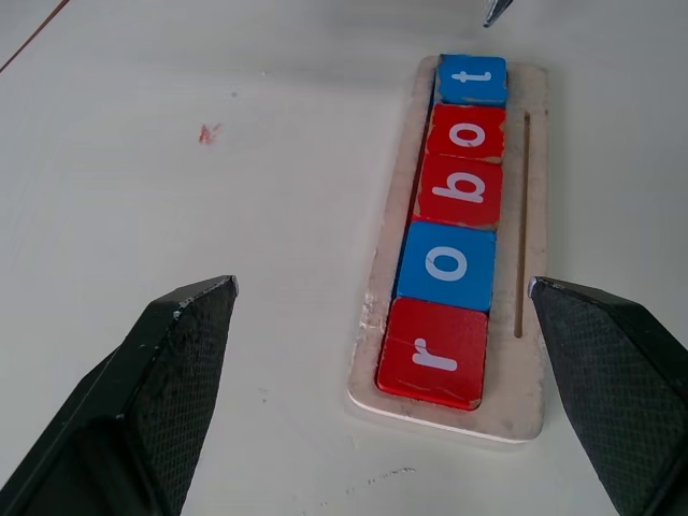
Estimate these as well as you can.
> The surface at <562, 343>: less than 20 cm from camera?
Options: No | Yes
Yes
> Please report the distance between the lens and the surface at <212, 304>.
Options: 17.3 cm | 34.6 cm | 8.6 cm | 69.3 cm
8.6 cm
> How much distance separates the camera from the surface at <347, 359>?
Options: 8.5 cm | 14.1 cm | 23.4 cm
14.1 cm
